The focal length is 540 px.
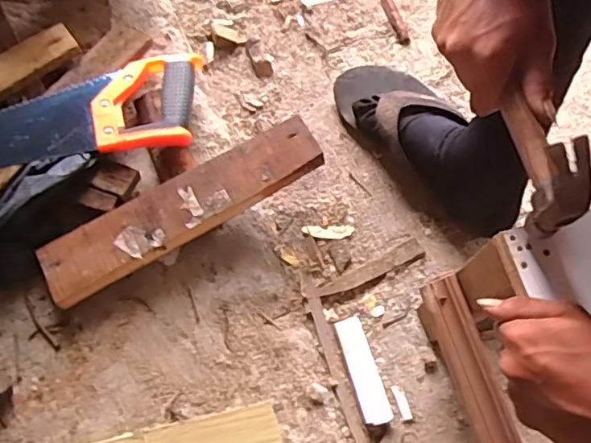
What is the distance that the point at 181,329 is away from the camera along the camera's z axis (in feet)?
1.85

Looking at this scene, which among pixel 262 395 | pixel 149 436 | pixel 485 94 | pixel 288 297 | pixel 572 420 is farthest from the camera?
pixel 288 297

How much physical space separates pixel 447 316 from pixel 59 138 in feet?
1.45

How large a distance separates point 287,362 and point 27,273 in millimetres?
293

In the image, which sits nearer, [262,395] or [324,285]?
[262,395]

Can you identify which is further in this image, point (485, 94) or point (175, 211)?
point (175, 211)

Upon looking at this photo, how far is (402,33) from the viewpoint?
76.3cm

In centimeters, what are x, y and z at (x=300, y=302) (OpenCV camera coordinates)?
(0.6, 8.9, 60.0)

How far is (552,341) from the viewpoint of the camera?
1.191ft

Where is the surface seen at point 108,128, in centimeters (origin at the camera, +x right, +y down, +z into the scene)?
(-20.3, -10.1, 59.1)

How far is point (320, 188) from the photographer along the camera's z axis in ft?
2.19

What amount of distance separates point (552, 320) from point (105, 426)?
1.348 feet

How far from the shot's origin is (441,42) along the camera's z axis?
1.367ft

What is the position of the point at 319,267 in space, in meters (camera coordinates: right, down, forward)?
(0.028, 0.053, 0.632)

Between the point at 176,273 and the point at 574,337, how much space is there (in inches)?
15.20

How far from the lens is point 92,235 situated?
56.1 cm

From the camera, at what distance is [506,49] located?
38.0 centimetres

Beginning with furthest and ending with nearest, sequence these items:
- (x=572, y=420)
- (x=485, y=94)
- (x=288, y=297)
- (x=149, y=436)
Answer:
1. (x=288, y=297)
2. (x=485, y=94)
3. (x=572, y=420)
4. (x=149, y=436)

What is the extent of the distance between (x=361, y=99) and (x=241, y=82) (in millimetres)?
162

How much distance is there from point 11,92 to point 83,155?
0.13m

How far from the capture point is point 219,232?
0.60 metres

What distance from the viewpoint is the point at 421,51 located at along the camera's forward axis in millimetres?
750
